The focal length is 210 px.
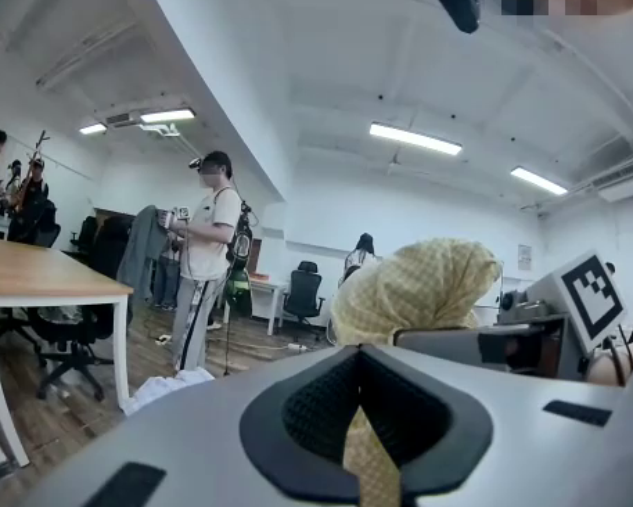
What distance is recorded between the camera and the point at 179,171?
143.62 inches

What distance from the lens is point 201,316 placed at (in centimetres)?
121.8

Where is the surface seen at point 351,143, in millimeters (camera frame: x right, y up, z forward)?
(506, 1765, 3055)

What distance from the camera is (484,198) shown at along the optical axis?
311.9cm

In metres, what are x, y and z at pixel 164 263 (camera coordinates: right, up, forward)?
(-2.305, -0.162, 2.907)

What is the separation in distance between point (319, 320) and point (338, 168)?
2.558m

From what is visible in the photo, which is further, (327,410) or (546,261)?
(546,261)

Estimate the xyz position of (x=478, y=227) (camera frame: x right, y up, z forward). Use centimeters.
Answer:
(294.8, 47.2, 309.1)

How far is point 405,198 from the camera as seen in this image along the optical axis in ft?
10.719

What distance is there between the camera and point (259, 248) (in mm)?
3431

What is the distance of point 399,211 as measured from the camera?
10.693 ft

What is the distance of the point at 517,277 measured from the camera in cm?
291.7

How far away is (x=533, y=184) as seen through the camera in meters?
2.475

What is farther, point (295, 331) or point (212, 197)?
point (295, 331)

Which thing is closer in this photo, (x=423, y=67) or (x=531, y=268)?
(x=423, y=67)

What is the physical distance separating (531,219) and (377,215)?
3.526 meters

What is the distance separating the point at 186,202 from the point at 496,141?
204.21 inches

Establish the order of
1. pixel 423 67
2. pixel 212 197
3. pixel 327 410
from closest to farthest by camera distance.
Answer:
pixel 327 410 < pixel 212 197 < pixel 423 67

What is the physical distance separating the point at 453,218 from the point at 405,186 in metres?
1.061

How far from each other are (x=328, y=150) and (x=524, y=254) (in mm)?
4319

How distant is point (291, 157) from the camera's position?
308.2 centimetres

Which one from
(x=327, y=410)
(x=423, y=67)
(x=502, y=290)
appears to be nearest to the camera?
(x=327, y=410)

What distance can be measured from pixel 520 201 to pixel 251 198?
5083 millimetres
